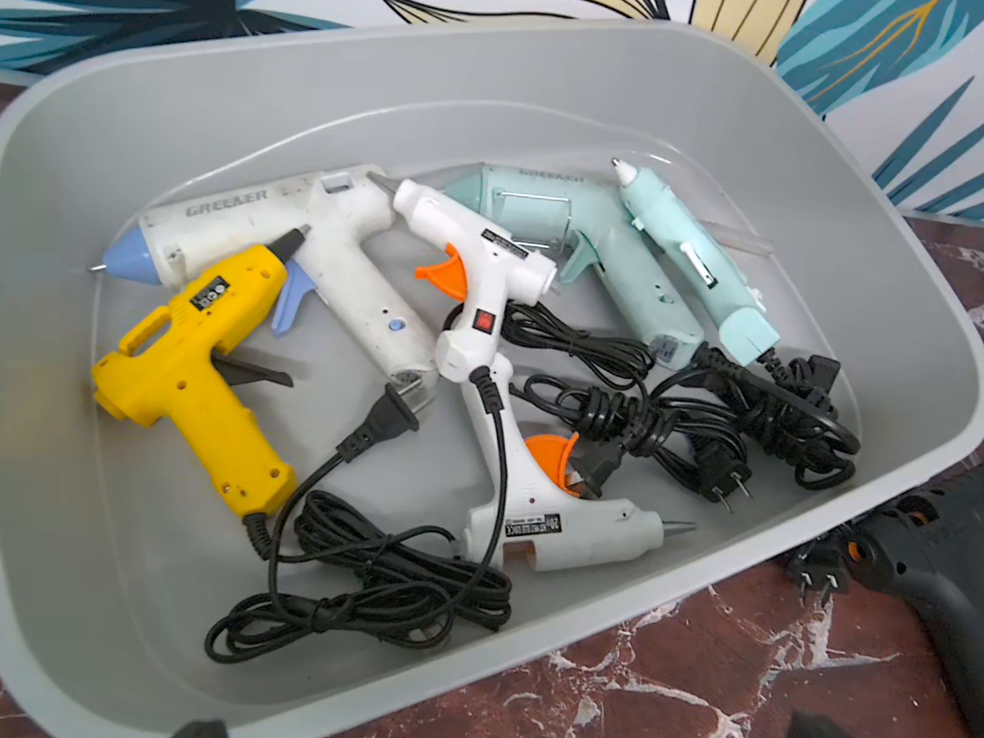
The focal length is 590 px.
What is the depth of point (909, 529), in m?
0.322
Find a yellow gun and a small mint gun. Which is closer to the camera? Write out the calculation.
Yellow gun: pixel (155, 382), depth ≈ 28.2 cm
Small mint gun: pixel (549, 208), depth ≈ 36.9 cm
Comparison: 28.2 < 36.9
Closer to the camera: yellow gun
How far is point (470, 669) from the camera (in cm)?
19.5
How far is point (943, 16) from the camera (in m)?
0.408
